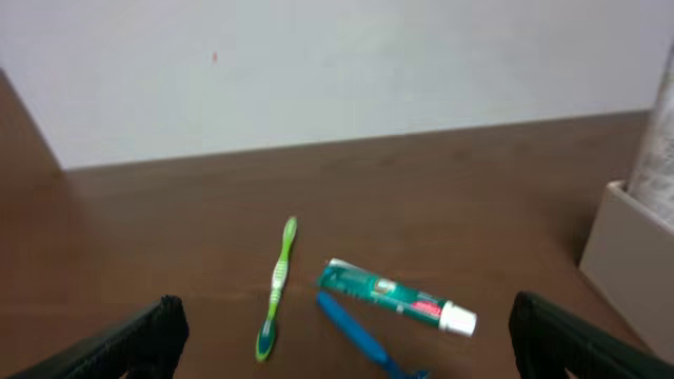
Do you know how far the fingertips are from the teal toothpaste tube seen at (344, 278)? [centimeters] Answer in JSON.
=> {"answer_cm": 22.5}
